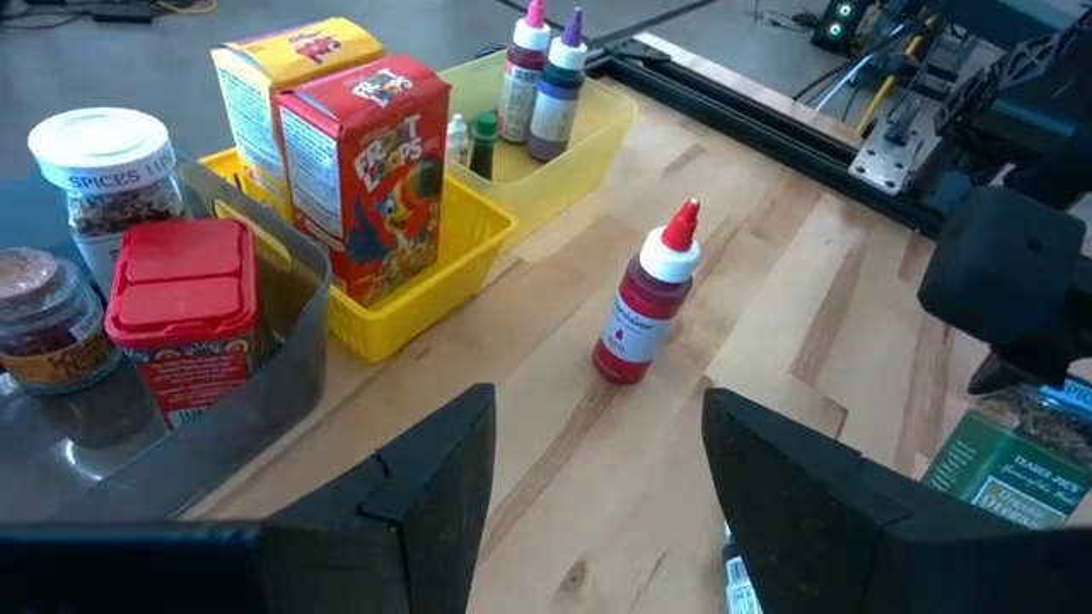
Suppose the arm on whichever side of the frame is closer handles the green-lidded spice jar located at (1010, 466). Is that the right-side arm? yes
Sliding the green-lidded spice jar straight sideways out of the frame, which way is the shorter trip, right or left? right
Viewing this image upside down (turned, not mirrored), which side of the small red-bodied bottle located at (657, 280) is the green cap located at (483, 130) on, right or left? right
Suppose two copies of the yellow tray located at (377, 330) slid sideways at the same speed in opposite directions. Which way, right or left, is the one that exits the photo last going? right
